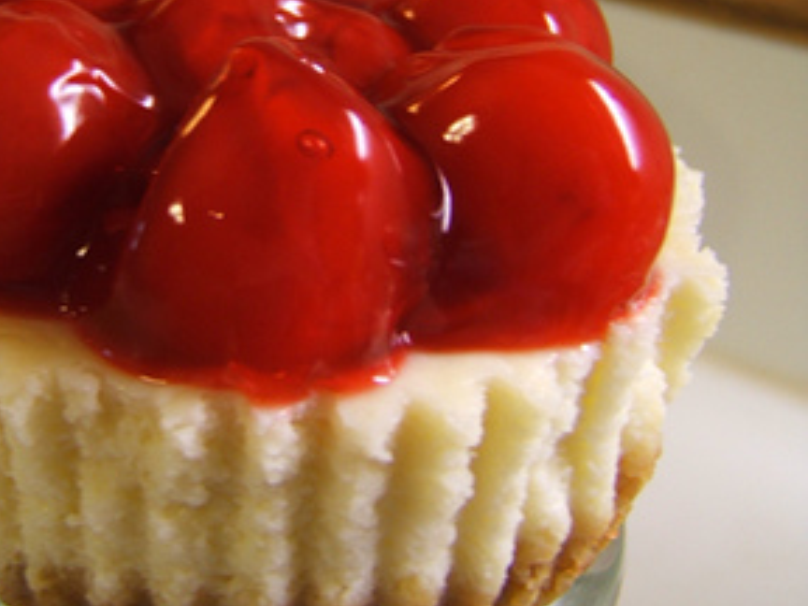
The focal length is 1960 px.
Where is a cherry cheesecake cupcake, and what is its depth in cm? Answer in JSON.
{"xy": [273, 293], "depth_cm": 14.3}
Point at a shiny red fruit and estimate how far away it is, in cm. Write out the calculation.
Position in the image: (273, 234)
Endpoints: (172, 371), (363, 102)
Size in the image = √((363 - 172)² + (371 - 102)²) = 330 px
Real size ≈ 2.4 cm
Distance = focal length · real size / size in the image = 1960 · 2.4 / 330 = 14.3 cm
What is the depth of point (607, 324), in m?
0.154
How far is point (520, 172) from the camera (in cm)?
14.9
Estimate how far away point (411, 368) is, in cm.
14.9
